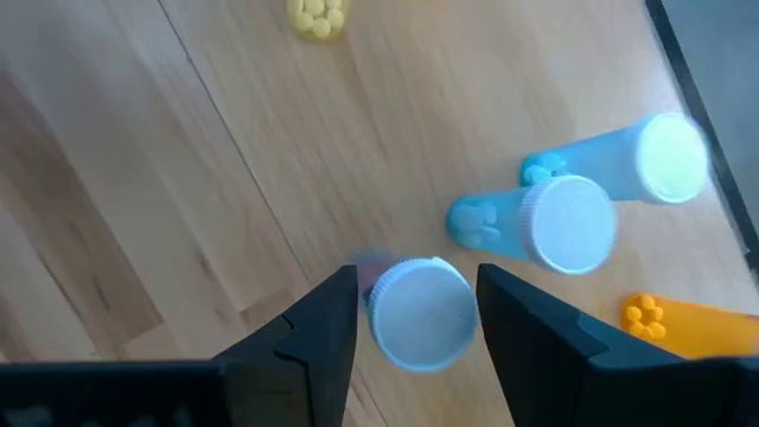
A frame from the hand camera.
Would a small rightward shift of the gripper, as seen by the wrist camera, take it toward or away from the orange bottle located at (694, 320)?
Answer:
toward
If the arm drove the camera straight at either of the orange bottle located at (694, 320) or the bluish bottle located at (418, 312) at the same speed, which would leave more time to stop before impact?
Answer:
the orange bottle
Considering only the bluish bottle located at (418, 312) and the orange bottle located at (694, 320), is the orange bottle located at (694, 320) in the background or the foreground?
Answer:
the background
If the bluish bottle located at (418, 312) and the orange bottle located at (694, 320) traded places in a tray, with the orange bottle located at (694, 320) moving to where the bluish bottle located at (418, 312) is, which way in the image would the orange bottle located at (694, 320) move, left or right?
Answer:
left
